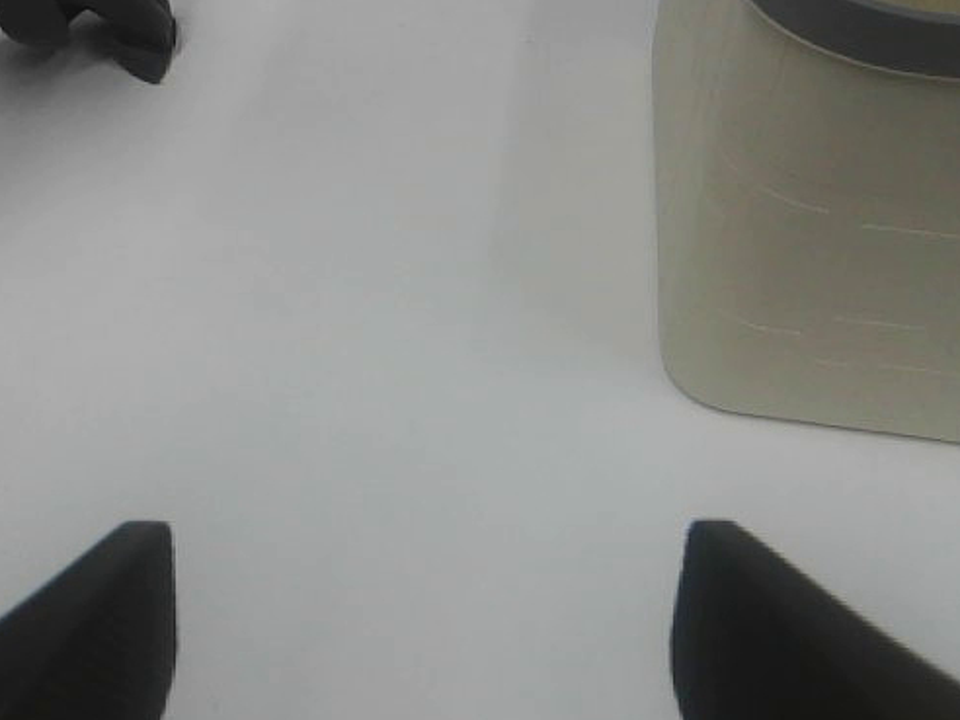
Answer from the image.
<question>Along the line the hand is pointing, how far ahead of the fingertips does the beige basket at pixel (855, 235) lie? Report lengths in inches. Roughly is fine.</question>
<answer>9 inches</answer>
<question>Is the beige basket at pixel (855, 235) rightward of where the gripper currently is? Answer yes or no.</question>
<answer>yes</answer>
